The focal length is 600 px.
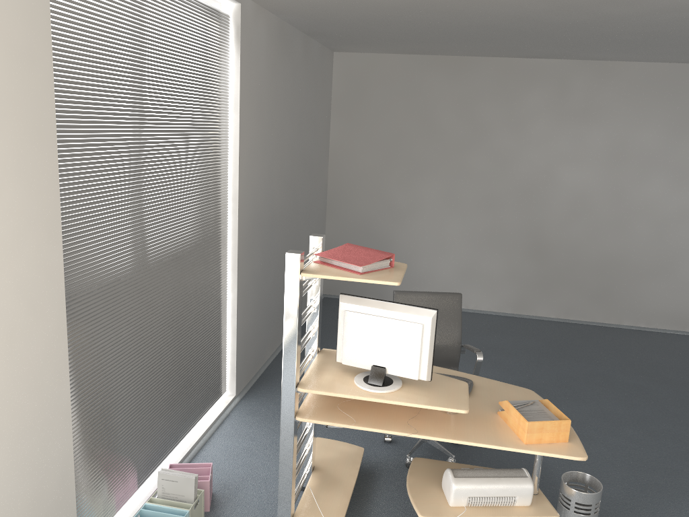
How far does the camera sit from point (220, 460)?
3874 mm

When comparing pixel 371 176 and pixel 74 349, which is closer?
pixel 74 349

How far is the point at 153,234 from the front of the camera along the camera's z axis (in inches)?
129

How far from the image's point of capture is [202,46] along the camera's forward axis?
368 centimetres

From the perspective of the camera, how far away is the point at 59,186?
8.10 feet

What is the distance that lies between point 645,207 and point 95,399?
6.14 metres

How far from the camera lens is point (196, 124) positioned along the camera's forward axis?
12.1 feet

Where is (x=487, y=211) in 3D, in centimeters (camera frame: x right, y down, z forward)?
(169, -56, 707)

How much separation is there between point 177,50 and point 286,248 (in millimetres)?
2634

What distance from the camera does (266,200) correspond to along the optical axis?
5.00 metres

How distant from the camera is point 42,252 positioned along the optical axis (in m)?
2.30

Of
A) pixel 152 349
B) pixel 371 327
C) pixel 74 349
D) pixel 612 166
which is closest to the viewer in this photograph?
pixel 74 349

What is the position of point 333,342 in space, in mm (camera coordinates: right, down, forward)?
(-113, 853, 6072)

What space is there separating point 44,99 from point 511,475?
2.77 meters

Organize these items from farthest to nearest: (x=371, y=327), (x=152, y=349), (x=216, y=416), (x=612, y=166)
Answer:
(x=612, y=166) → (x=216, y=416) → (x=152, y=349) → (x=371, y=327)

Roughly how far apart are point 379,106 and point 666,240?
3616 mm

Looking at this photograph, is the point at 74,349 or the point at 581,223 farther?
the point at 581,223

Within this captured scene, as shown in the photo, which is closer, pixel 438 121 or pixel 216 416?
pixel 216 416

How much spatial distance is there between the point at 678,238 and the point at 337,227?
3.93m

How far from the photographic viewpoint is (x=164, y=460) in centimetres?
368

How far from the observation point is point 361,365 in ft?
10.1

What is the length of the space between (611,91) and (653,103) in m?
0.46

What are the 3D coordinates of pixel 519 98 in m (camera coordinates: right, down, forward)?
(1.98, -1.81, 6.75)
